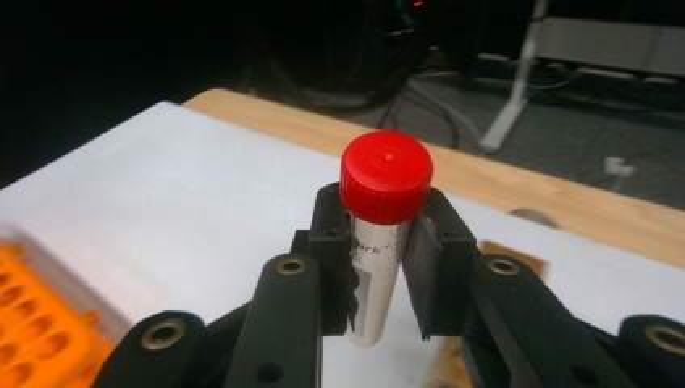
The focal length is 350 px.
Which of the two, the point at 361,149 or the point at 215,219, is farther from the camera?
the point at 215,219

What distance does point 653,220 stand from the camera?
1.082 feet

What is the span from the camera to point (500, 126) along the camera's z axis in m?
1.46

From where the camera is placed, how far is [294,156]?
42.3 centimetres

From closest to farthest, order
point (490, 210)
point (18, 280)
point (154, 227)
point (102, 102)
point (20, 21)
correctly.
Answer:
1. point (18, 280)
2. point (490, 210)
3. point (154, 227)
4. point (20, 21)
5. point (102, 102)

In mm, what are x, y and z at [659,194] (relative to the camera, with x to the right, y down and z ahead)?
(1054, 4, 1156)

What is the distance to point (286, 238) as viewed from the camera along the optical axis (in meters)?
0.33

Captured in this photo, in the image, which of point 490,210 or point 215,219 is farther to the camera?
point 215,219

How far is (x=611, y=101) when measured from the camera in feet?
5.13

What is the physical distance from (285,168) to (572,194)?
0.31 metres

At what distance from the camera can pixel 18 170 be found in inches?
36.58

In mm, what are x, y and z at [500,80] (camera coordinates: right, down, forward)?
(816, -585, 1804)

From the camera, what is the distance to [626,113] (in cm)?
149.1

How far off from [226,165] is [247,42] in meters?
1.25

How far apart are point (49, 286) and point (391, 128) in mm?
1440

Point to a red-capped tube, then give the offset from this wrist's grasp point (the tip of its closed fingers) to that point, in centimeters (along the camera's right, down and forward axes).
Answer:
(382, 235), offset (0.0, 0.3, -3.3)

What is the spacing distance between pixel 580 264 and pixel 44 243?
50.0cm

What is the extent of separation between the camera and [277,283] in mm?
65
